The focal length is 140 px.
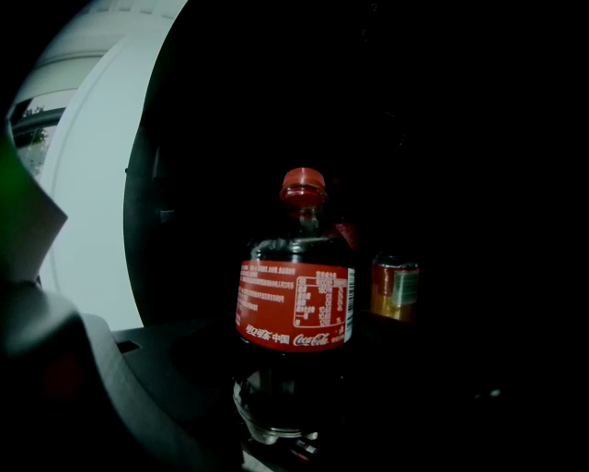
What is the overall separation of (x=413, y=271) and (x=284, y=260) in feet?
0.421

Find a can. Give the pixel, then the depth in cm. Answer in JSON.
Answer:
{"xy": [395, 288], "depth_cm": 11.6}

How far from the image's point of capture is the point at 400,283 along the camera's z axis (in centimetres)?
11.3

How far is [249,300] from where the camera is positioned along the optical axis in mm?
69

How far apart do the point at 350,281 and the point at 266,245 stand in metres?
0.053

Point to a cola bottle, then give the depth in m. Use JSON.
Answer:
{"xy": [295, 303], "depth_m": 0.061}

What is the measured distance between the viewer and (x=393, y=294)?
11.6 cm

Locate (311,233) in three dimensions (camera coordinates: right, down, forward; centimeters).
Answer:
(0.9, -0.2, 7.8)

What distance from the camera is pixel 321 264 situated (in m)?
0.069

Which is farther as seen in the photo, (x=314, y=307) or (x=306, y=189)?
(x=306, y=189)

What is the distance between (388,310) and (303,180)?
147mm

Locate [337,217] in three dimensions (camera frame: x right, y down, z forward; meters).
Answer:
(0.071, -0.032, 0.225)

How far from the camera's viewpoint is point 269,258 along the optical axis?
0.231 ft

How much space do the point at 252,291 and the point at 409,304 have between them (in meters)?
0.146

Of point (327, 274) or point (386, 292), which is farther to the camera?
point (386, 292)

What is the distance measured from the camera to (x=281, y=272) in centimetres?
6.4

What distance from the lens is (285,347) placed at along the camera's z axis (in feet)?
0.187

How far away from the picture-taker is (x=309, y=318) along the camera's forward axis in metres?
0.062
